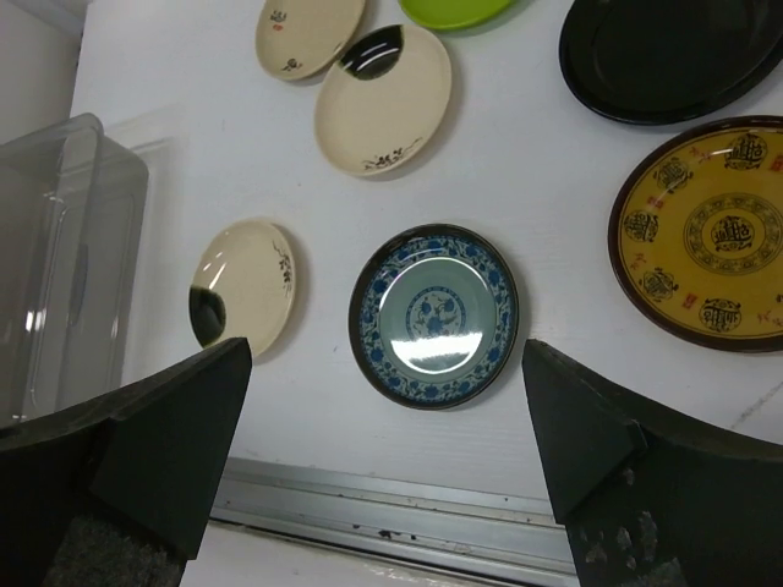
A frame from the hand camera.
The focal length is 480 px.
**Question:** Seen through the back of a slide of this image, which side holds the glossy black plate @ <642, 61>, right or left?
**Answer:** Left.

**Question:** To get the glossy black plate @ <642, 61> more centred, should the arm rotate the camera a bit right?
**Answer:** Yes.

